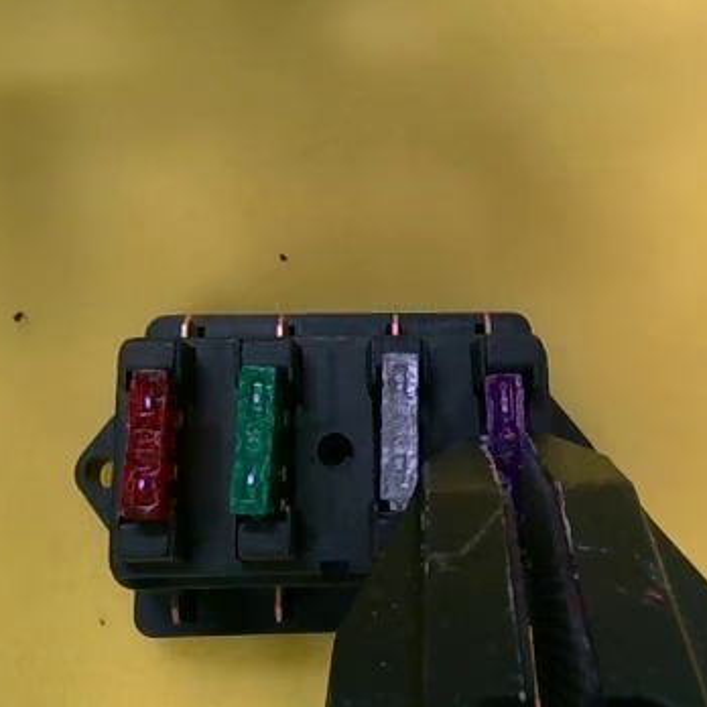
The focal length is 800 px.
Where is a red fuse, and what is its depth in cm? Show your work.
Position in the image: (147, 445)
Edges: (146, 523), (152, 370)
Size in pixels = sqrt((152 - 146)^2 + (523 - 370)^2) = 153 px
True size ≈ 2.3 cm
Distance from the camera = focal length * true size / size in pixels = 800 * 2.3 / 153 = 12.0 cm
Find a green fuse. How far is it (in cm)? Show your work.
Position in the image: (256, 441)
Edges: (253, 515), (259, 367)
Size in pixels = sqrt((259 - 253)^2 + (515 - 367)^2) = 148 px
True size ≈ 2.2 cm
Distance from the camera = focal length * true size / size in pixels = 800 * 2.2 / 148 = 11.9 cm
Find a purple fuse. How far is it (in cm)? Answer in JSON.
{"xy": [504, 407], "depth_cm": 11.6}
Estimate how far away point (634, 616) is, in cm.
6.4
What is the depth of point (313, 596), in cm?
13.0
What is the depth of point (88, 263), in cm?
14.8
